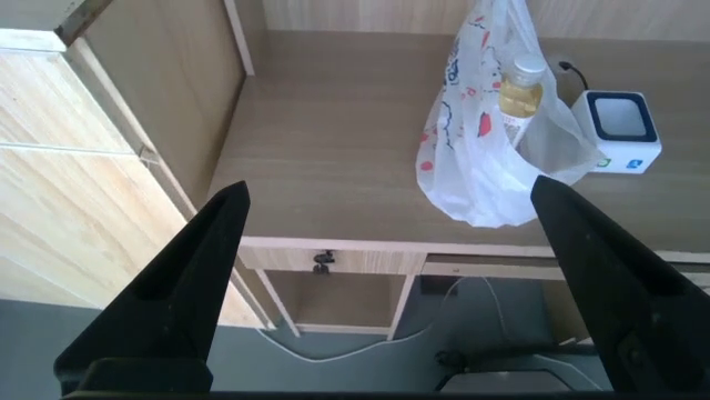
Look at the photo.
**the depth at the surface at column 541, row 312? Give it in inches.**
about 43.4 in

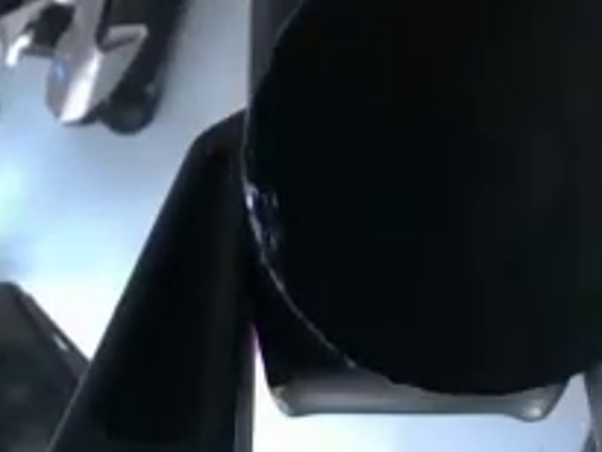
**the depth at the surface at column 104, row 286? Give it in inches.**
about 94.6 in

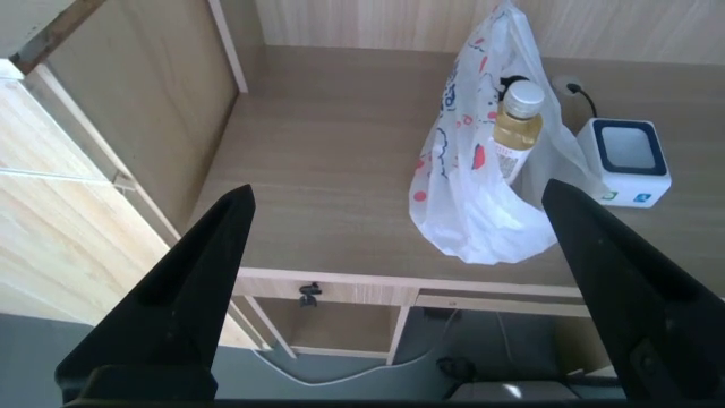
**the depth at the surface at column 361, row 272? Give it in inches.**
about 17.7 in

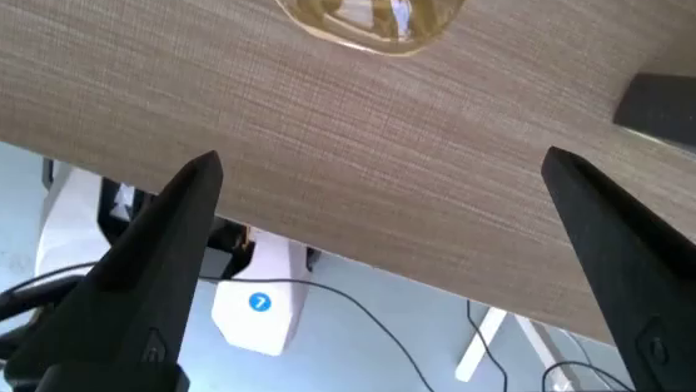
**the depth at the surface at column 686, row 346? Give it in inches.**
about 3.0 in

